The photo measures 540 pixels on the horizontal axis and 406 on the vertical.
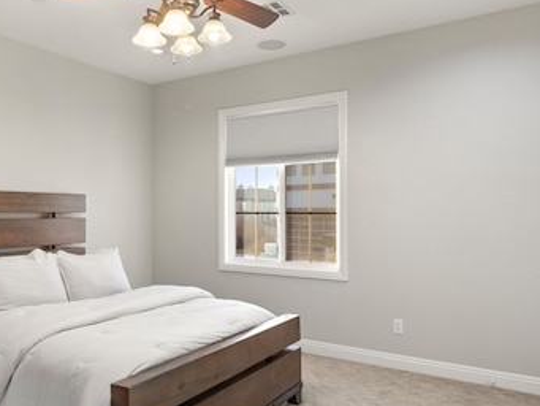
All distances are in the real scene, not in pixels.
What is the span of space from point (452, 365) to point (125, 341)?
2702 millimetres

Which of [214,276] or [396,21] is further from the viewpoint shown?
[214,276]

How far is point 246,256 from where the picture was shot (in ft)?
16.7

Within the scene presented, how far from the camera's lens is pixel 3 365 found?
7.51ft

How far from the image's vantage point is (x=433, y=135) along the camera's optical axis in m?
4.09

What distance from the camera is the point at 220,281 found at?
5.02 metres

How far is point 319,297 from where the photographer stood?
453 cm

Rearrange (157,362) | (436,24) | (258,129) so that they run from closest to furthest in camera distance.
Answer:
(157,362)
(436,24)
(258,129)

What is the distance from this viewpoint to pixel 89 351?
219 cm

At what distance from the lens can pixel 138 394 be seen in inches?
75.7

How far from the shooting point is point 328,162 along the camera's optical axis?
15.2 ft

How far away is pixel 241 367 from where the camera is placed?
106 inches

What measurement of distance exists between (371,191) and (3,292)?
292 cm

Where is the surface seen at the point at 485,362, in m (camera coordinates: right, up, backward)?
(1.57, -1.18, -3.87)

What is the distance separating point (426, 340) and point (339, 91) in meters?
2.17

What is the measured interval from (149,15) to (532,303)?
3181 mm

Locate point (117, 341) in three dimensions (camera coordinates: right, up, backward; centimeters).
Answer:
(-74, -67, -233)

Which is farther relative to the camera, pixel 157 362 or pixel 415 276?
pixel 415 276

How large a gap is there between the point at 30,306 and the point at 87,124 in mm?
2233

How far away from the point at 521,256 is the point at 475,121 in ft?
3.36

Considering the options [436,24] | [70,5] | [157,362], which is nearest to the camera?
[157,362]

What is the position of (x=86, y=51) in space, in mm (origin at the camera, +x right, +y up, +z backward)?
(-1622, 1328, -4306)
